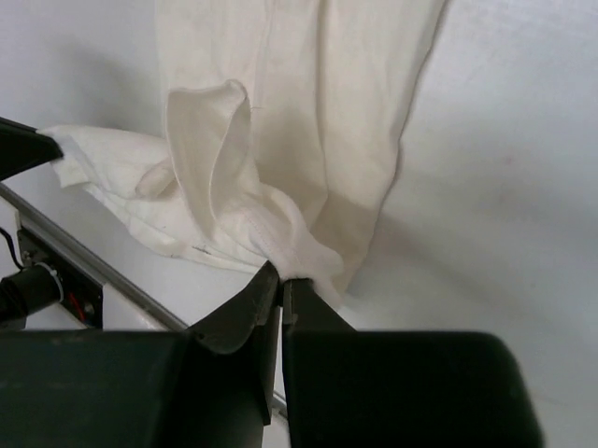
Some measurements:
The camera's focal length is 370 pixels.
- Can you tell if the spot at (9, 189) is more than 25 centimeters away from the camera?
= yep
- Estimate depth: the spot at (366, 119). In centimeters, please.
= 23.6
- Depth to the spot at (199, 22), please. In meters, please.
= 0.277
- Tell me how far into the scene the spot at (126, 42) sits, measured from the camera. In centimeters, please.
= 32.2
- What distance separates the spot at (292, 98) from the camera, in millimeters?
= 254
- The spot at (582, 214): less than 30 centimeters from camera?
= yep
